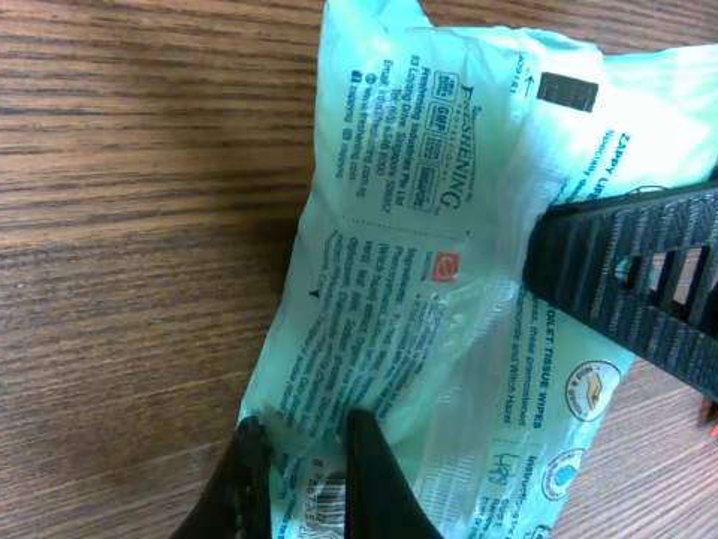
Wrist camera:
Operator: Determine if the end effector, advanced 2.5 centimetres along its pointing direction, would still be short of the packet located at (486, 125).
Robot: No.
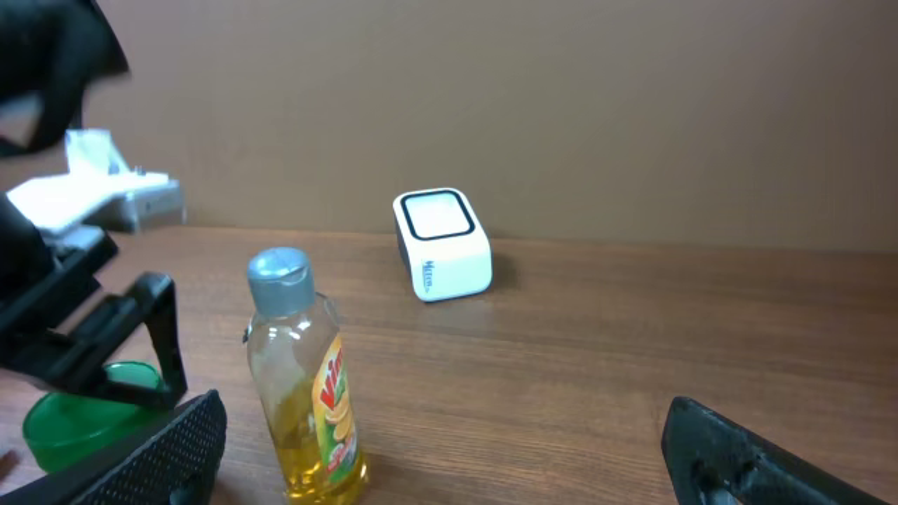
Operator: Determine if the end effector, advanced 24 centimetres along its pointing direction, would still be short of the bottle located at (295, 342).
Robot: No.
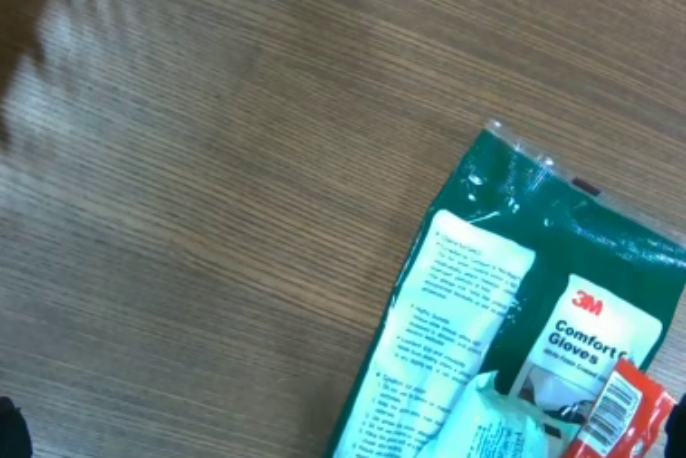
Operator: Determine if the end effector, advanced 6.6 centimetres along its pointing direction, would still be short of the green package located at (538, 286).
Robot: Yes.
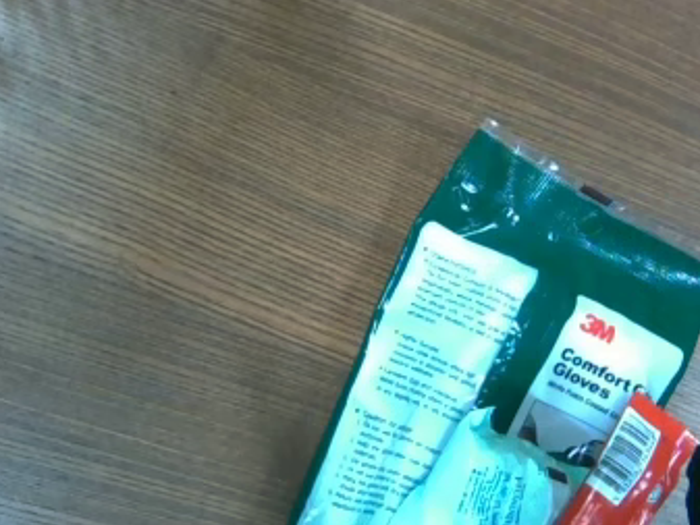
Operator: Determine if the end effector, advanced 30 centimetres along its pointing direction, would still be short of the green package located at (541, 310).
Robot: No.
